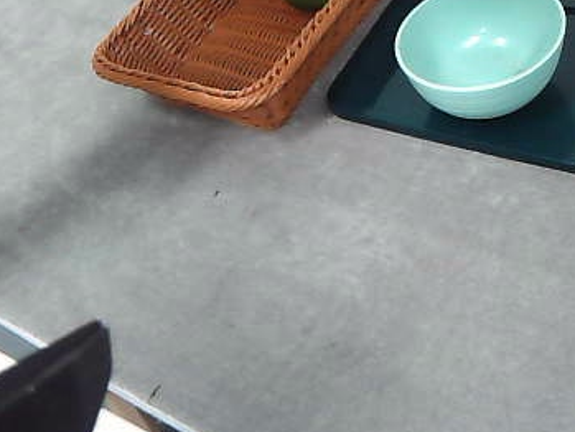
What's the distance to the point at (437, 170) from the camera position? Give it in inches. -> Estimated at 20.5 inches.
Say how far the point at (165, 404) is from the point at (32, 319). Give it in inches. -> Somewhere around 5.6 inches.
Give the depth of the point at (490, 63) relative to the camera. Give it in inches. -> The depth is 21.5 inches.
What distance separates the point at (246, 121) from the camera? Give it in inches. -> It's about 23.4 inches away.
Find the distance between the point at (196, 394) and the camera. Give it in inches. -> About 18.9 inches from the camera.
